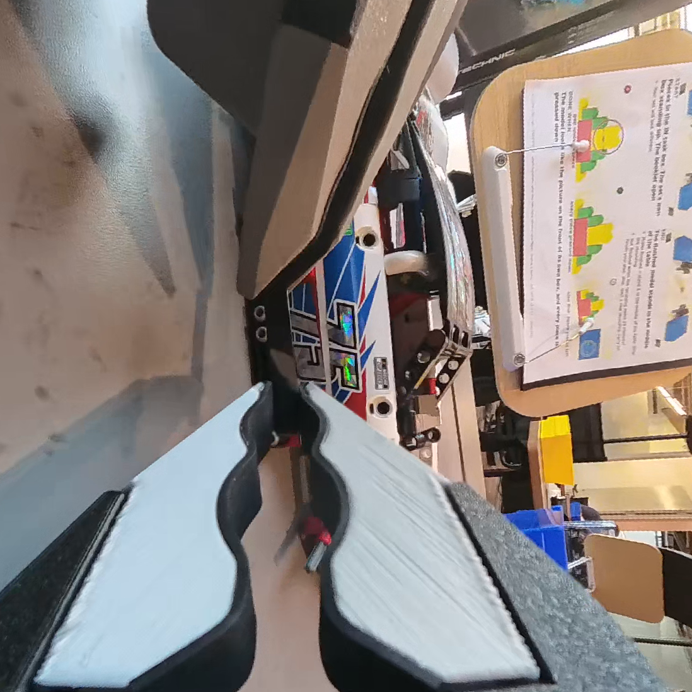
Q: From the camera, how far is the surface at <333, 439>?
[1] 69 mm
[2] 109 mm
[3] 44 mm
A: [2]
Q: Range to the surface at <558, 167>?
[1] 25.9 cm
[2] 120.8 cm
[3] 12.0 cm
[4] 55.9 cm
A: [4]
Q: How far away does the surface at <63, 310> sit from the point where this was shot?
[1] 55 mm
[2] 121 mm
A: [2]
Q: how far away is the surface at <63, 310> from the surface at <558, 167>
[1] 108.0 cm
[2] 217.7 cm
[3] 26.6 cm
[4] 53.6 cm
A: [4]
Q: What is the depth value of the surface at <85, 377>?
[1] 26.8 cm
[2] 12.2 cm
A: [2]
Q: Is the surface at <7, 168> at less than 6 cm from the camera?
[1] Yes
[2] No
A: [2]
